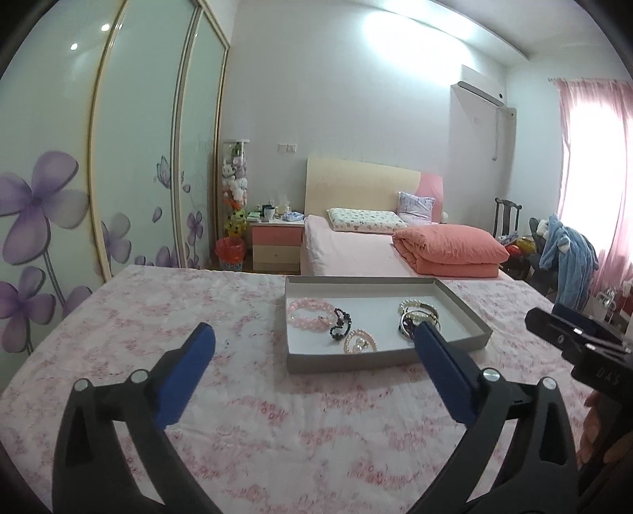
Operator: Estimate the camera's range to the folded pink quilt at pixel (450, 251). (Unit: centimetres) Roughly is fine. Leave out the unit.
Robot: 123
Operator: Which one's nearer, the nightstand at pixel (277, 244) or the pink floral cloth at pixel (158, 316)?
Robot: pink floral cloth
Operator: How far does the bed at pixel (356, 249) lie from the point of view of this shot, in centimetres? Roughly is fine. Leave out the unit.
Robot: 159
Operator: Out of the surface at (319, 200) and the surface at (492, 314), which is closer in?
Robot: surface at (492, 314)
